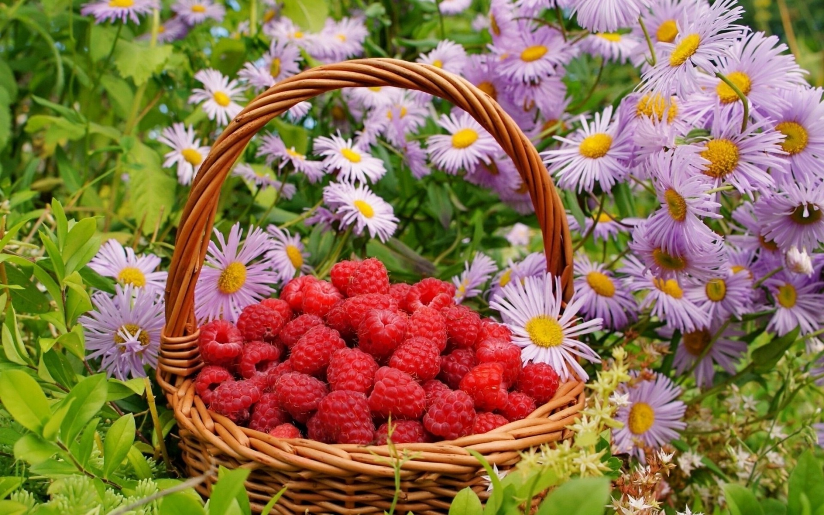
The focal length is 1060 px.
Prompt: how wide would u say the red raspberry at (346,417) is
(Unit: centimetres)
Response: I'd estimate 2.1 centimetres.

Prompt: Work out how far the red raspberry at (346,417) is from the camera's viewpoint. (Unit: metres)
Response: Looks like 0.416 metres.

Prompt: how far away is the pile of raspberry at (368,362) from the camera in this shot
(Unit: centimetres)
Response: About 44.1 centimetres from the camera.

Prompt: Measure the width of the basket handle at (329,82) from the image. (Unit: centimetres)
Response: It's about 14.9 centimetres across.

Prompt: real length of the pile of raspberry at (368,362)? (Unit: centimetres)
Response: I'd guess 15.2 centimetres.

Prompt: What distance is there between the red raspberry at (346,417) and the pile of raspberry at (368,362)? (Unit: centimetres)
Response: I get 3.2 centimetres.

